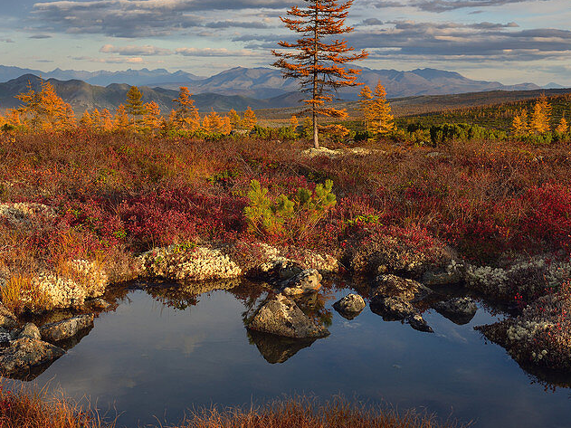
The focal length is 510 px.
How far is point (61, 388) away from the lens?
7.11 meters

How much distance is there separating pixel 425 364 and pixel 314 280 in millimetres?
3528

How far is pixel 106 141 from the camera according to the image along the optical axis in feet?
67.1

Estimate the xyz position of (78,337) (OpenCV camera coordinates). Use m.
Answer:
(-3.81, 2.26, 8.95)

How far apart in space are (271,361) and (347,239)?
6.15 meters

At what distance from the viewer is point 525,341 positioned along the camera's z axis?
9063 mm

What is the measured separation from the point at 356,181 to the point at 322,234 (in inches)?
171

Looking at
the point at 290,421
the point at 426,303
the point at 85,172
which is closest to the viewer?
the point at 290,421

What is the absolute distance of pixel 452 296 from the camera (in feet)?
38.4

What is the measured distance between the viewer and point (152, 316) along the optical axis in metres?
10.1

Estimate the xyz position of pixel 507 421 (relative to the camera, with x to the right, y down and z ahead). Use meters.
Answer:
(2.83, 2.68, 7.15)

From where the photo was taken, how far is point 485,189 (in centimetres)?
1555

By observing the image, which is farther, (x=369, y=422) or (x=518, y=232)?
(x=518, y=232)

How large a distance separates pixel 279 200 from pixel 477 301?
5663mm

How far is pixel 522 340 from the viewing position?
9.12 m

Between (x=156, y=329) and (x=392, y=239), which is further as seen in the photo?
(x=392, y=239)

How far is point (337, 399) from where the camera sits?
7.18m

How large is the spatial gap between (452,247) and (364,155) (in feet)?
36.7

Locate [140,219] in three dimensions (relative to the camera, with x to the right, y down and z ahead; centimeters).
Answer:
(-405, 15, 1370)

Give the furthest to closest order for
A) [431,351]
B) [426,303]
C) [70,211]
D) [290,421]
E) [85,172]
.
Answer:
[85,172] → [70,211] → [426,303] → [431,351] → [290,421]

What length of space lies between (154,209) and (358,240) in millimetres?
5634

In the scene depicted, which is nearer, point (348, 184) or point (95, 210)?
point (95, 210)

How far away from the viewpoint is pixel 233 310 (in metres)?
10.6
